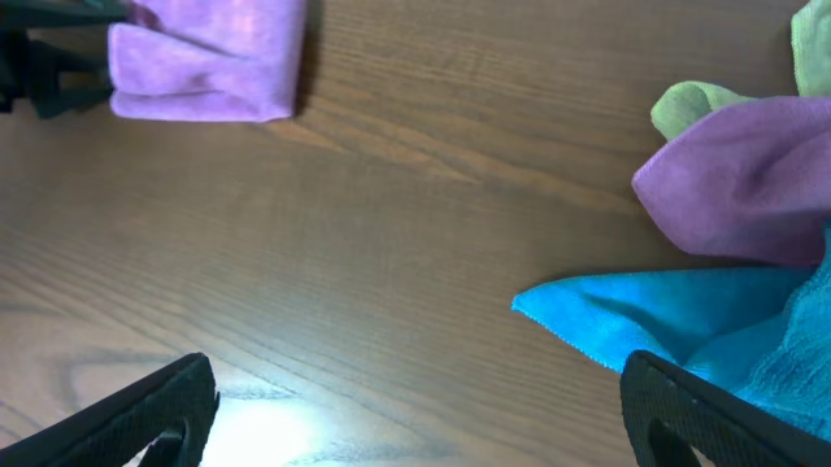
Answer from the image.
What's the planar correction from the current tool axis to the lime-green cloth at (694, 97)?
0.195 metres to the right; 0.035 metres up.

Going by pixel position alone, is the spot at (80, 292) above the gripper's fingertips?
Yes.

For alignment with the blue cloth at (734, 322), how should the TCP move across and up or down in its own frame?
0.197 metres to the right; 0.086 metres down.

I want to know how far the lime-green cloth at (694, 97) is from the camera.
0.291 metres.

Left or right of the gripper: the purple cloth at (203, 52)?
Left.

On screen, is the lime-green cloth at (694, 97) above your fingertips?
Yes.

